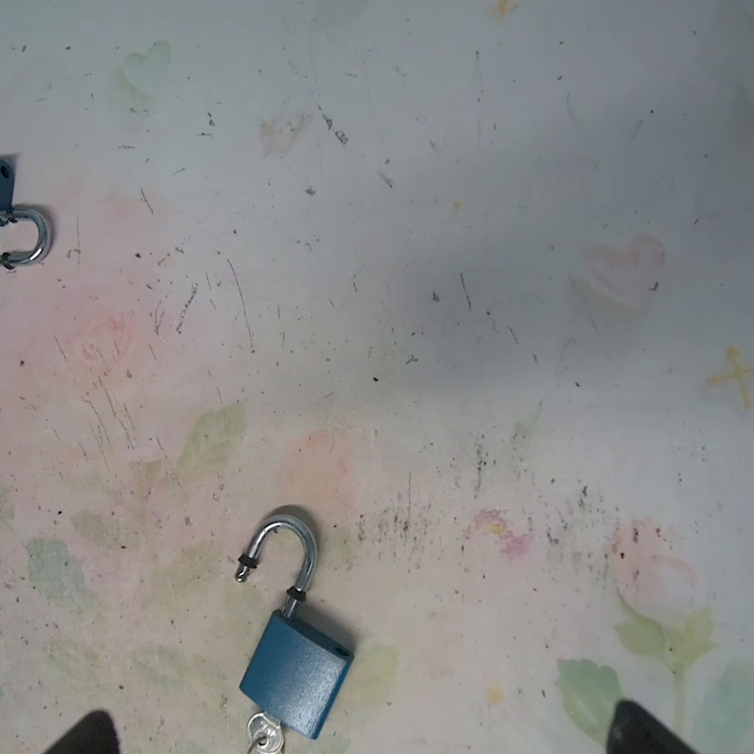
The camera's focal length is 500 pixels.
Still short of the small blue padlock at [295, 671] after the jaws advance 0.05 m straight ahead? Answer yes or no.
Yes.

What's the left-right separation from the fingertips to the small blue padlock at [295, 671]?
0.026 m left.

